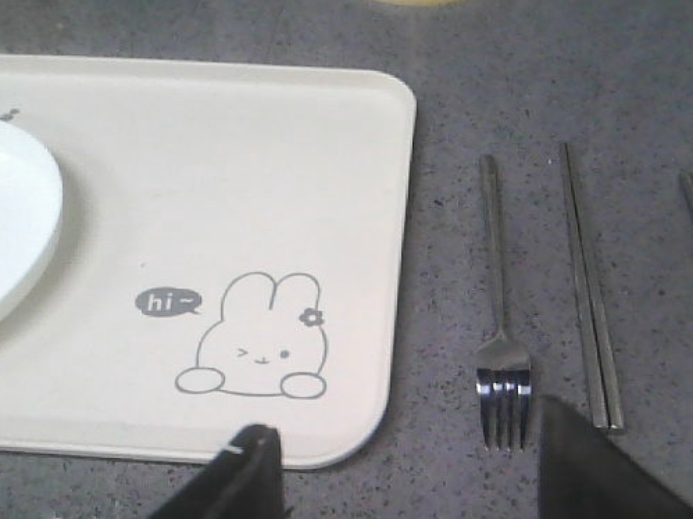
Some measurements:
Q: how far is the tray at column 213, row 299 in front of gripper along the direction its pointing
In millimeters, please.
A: 213 mm.
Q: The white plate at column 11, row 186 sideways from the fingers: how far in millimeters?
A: 221 mm left.
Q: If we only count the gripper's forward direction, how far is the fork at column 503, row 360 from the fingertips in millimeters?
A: 180 mm.
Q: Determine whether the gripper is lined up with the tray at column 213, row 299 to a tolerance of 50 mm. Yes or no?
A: No.
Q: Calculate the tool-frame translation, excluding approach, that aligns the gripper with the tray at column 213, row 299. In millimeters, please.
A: 97 mm left, 55 mm down.
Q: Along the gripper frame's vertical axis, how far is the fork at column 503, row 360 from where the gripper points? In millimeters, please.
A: 71 mm down.
